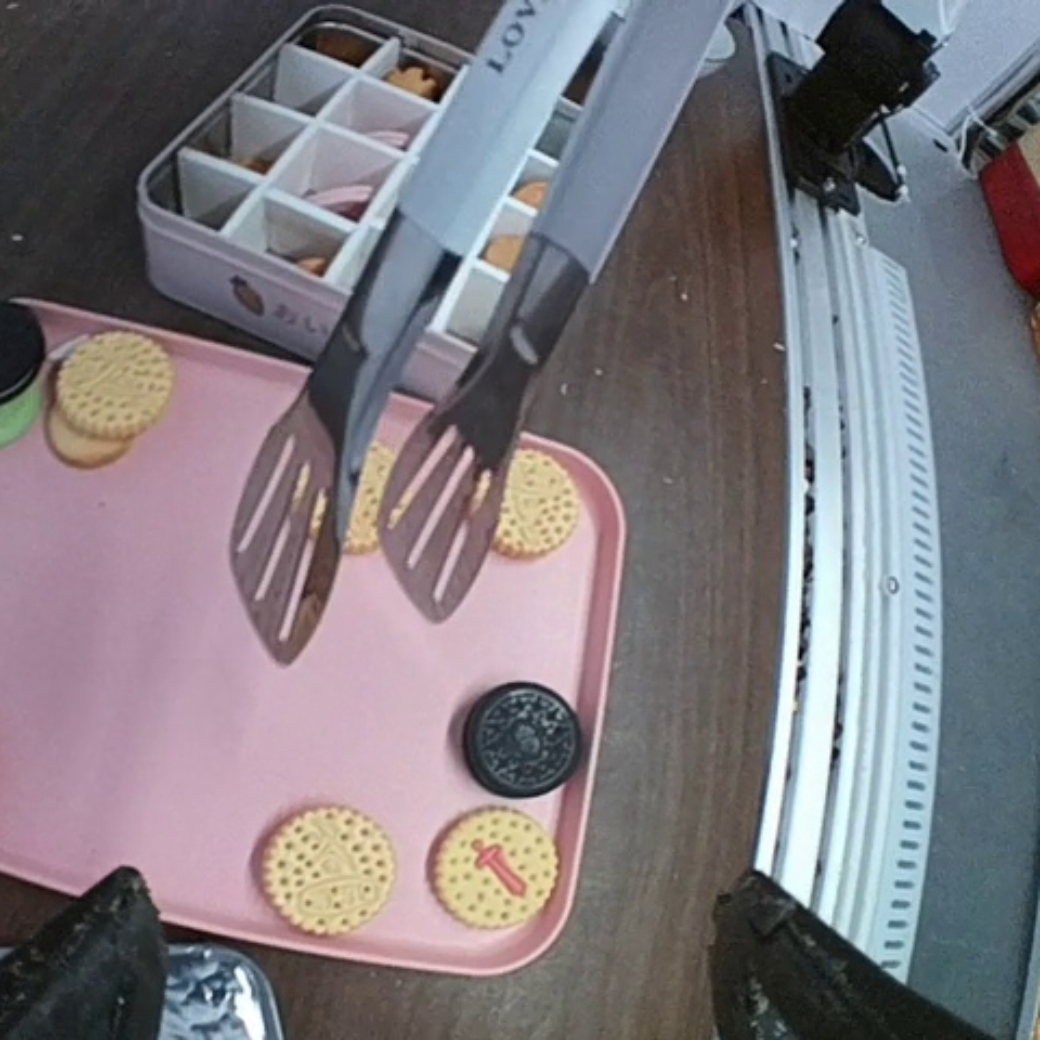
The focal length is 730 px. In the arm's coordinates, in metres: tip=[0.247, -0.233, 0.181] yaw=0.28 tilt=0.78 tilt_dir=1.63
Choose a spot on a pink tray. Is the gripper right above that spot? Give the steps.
Pink tray: pixel (81, 616)
Going straight down, the gripper lands at: (339, 837)
Error right in the picture ≈ -0.101 m
Error up in the picture ≈ 0.074 m
Picture right, in the arm's axes = (cos(yaw), sin(yaw)) = (cos(0.28), sin(0.28)) = (0.961, 0.276)
Picture up, in the arm's axes = (-sin(yaw), cos(yaw)) = (-0.276, 0.961)
Move = error right × picture right + error up × picture up = -0.101 × (0.961, 0.276) + 0.074 × (-0.276, 0.961) = (-0.117, 0.043) m
Goal = tip + move = (0.247, -0.233) + (-0.117, 0.043) = (0.130, -0.190) m
Distance to move = √((-0.117)² + 0.043²) = 0.125 m
Lined up (within 0.02 m)? 0.125 ≥ 0.02, so no
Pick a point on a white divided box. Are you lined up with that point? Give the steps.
White divided box: pixel (230, 206)
Going straight down, the gripper lands at: (339, 837)
Error right in the picture ≈ -0.064 m
Error up in the picture ≈ 0.251 m
Picture right, in the arm's axes = (cos(yaw), sin(yaw)) = (cos(0.28), sin(0.28)) = (0.961, 0.276)
Picture up, in the arm's axes = (-sin(yaw), cos(yaw)) = (-0.276, 0.961)
Move = error right × picture right + error up × picture up = -0.064 × (0.961, 0.276) + 0.251 × (-0.276, 0.961) = (-0.131, 0.224) m
Goal = tip + move = (0.247, -0.233) + (-0.131, 0.224) = (0.116, -0.009) m
Distance to move = √((-0.131)² + 0.224²) = 0.259 m
Lined up (within 0.02 m)? 0.259 ≥ 0.02, so no
